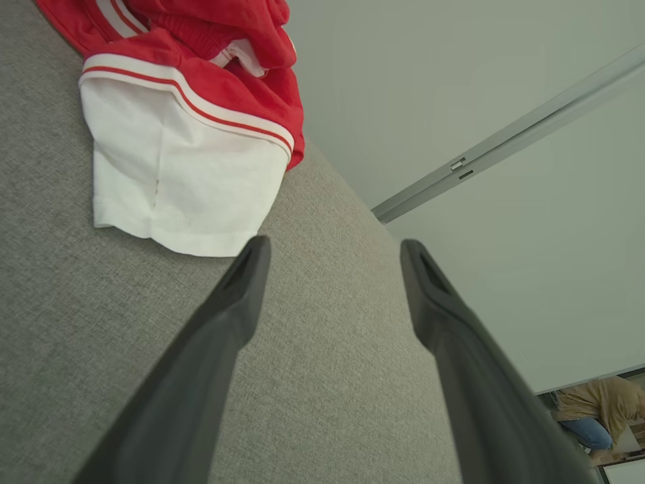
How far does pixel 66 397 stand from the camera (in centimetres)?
13.4

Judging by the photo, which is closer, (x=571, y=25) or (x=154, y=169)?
(x=154, y=169)

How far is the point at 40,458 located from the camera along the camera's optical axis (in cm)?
12.2

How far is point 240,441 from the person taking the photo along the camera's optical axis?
0.592 feet

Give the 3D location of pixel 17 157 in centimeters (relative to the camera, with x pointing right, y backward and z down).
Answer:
(-14.9, -15.3, -4.1)

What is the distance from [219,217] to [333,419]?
161 millimetres

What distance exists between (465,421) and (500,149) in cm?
78.4

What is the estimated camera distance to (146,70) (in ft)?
0.613

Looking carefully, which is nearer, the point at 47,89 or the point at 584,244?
the point at 47,89

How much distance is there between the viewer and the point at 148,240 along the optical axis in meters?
0.185

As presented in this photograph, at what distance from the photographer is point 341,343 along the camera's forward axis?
0.272m

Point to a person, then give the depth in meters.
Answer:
(607, 409), 2.330 meters

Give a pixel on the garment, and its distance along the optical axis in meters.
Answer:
[189,134], 0.208 meters

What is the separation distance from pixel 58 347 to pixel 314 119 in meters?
0.669

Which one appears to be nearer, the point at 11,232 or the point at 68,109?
the point at 11,232

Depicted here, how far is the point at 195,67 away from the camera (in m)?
0.205

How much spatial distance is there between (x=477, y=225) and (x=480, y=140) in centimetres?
23.1

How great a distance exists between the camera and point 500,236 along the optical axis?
0.846m

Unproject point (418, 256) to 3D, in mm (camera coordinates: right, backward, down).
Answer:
(27, -93, 4)
